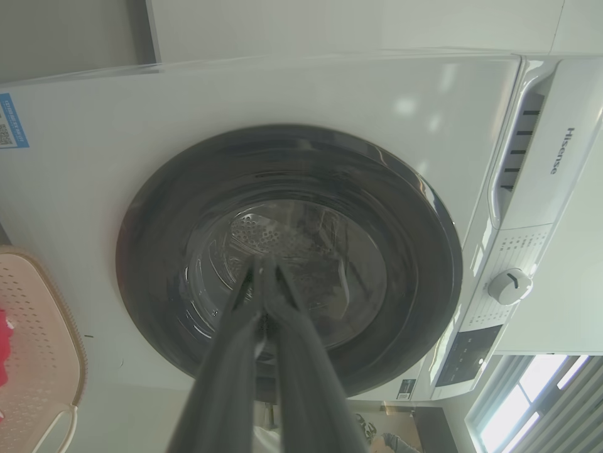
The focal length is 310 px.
laundry basket position in the image = (37, 314)
depth at the spot at (274, 218) (millimeters) = 453
